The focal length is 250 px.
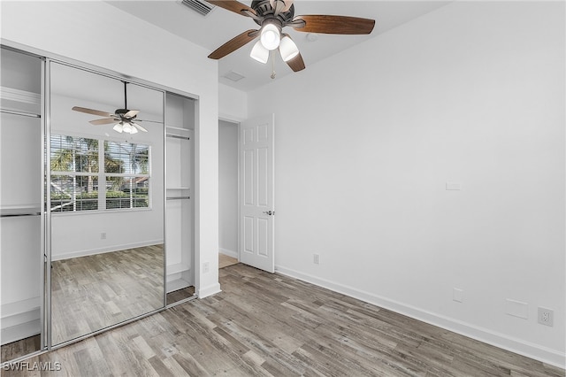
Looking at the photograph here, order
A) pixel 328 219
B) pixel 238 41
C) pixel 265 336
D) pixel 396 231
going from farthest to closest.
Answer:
pixel 328 219, pixel 396 231, pixel 265 336, pixel 238 41

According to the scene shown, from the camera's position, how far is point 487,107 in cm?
222

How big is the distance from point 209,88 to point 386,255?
2893 millimetres

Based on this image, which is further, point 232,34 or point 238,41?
point 232,34

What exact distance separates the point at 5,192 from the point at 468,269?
4.13m

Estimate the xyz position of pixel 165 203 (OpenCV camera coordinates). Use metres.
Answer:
(-1.29, 0.17, 2.79)

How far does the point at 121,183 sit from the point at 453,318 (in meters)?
3.44

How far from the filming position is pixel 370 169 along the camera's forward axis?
2965mm

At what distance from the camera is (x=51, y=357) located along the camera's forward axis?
1.99 m

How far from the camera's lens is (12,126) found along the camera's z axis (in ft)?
7.13

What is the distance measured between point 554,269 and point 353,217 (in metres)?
1.72

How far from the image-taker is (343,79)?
319 cm

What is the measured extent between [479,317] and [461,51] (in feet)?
7.92

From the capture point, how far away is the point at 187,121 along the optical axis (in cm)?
315

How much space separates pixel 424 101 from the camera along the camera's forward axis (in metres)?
2.57

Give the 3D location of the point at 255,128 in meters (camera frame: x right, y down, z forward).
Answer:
(-0.45, -0.97, 4.12)

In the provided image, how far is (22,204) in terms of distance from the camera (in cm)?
221

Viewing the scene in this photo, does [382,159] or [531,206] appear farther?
[382,159]

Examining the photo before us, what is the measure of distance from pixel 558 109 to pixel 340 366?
8.43ft

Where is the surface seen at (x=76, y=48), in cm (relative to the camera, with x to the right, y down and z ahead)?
(-177, -120, 218)

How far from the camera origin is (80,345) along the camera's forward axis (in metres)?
2.14

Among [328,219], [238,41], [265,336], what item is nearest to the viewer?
[238,41]

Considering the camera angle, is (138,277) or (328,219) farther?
(328,219)
